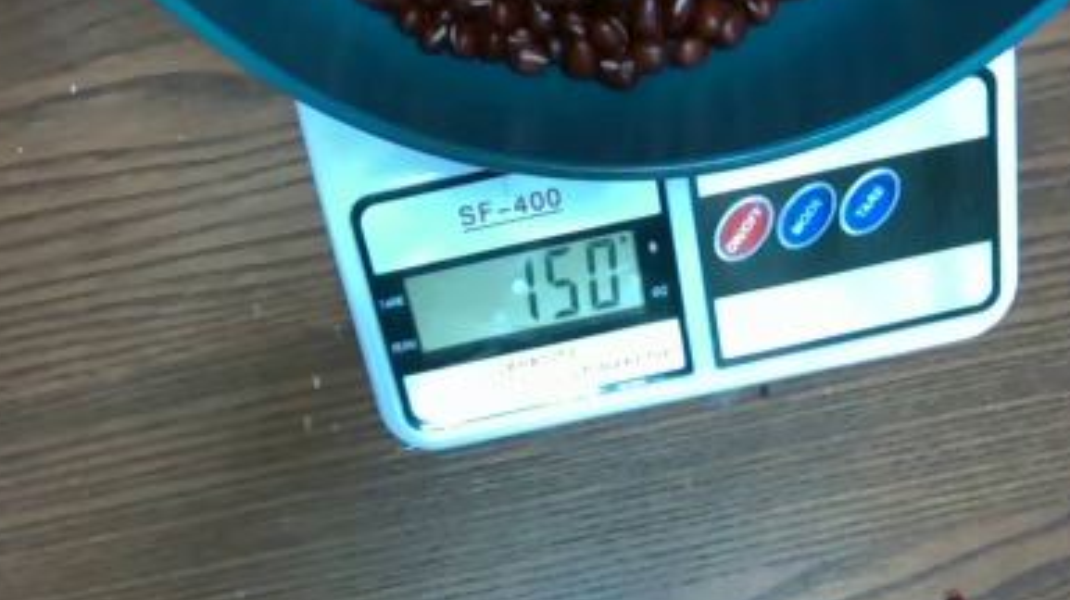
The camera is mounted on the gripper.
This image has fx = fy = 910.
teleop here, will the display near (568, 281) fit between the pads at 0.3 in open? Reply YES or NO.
NO
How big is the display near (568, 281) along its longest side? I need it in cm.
5.2
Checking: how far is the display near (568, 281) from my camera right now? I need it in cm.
20.5
